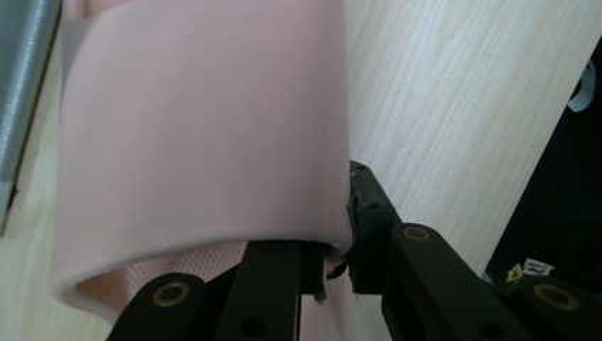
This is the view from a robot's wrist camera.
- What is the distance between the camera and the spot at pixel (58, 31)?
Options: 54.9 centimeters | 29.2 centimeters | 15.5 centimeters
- 15.5 centimeters
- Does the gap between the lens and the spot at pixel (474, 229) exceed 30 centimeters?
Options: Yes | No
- No
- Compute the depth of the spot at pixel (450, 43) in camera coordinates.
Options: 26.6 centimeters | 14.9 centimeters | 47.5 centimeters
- 14.9 centimeters
